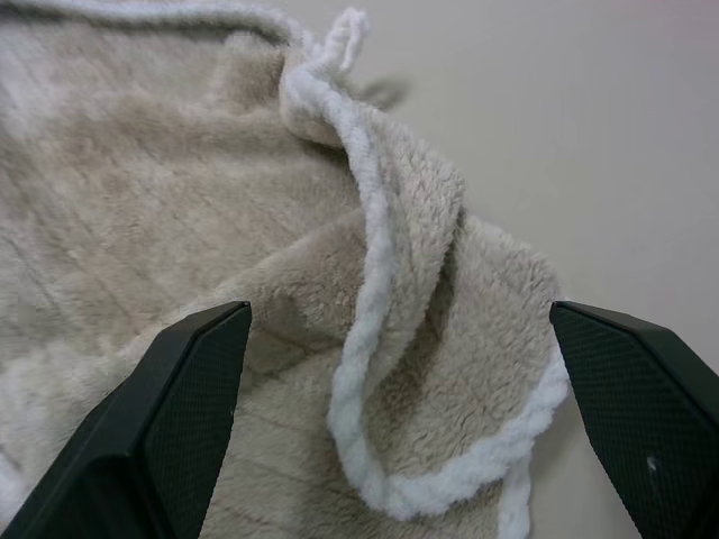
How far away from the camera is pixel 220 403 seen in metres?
0.082

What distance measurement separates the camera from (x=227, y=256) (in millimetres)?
144

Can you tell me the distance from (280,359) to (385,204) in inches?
2.01

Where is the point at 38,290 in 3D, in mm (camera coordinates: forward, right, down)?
(127, -91, 6)

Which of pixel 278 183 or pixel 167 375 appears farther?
pixel 278 183

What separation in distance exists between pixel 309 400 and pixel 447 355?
0.131 ft

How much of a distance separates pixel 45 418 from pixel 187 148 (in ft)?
0.332

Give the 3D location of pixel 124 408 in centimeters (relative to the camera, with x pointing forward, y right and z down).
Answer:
(6.1, -3.2, 1.9)

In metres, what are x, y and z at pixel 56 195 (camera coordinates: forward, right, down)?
(0.147, -0.099, -0.025)

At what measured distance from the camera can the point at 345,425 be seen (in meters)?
0.105

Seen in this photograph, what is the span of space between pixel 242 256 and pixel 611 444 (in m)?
0.111

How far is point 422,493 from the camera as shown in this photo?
105 millimetres

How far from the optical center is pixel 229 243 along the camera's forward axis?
0.481 ft

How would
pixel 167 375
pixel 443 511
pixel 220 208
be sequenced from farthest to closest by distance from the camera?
pixel 220 208 > pixel 443 511 > pixel 167 375

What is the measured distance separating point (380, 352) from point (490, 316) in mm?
35

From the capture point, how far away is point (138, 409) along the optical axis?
6.1cm

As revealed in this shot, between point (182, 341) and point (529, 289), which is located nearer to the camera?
point (182, 341)

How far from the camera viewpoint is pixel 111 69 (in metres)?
0.189

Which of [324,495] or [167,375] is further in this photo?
[324,495]

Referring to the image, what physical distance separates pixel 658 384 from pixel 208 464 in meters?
0.073

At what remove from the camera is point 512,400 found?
116mm

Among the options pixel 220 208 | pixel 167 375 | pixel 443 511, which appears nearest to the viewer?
pixel 167 375

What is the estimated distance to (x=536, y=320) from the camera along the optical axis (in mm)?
122
